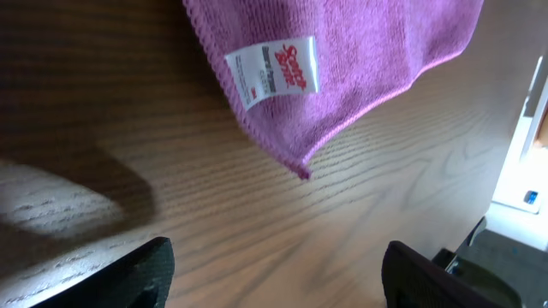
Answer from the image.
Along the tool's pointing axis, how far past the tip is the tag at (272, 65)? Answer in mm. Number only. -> 34
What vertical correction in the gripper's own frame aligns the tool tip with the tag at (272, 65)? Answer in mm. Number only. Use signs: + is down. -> -57
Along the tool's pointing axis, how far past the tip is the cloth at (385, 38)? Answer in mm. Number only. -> 103
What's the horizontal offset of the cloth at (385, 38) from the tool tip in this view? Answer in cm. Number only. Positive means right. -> +6
